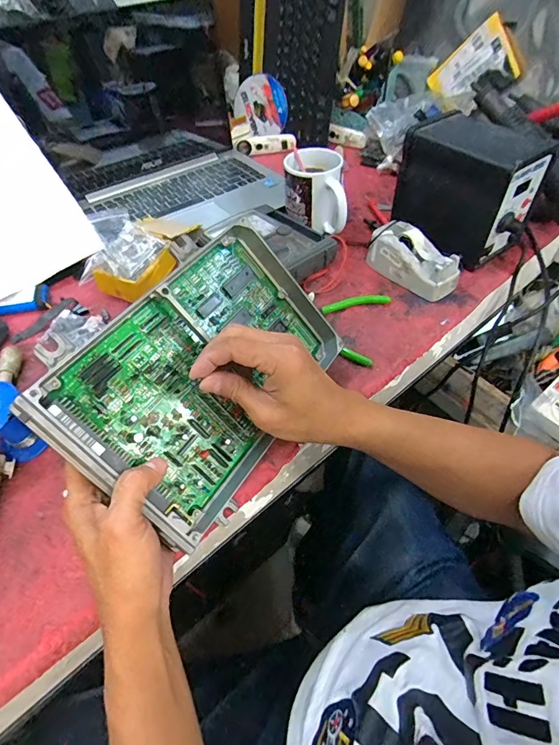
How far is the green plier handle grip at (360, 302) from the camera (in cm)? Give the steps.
Opposite edges: (320, 310), (390, 297)
True size ≈ 8.7 cm
Apparent size = sqrt((390 - 320)^2 + (310 - 297)^2) = 71 px
Focal length ≈ 410 px
Distance = focal length * true size / apparent size = 410 * 8.7 / 71 = 50.2 cm
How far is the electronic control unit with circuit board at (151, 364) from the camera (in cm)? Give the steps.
Opposite edges: (282, 263), (93, 484)
True size ≈ 24.4 cm
Apparent size = sqrt((282 - 93)^2 + (484 - 263)^2) = 291 px
Distance = focal length * true size / apparent size = 410 * 24.4 / 291 = 34.4 cm
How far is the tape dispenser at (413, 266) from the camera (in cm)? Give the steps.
Opposite edges: (371, 235), (456, 286)
True size ≈ 12.8 cm
Apparent size = sqrt((456 - 371)^2 + (286 - 235)^2) = 99 px
Distance = focal length * true size / apparent size = 410 * 12.8 / 99 = 53.0 cm
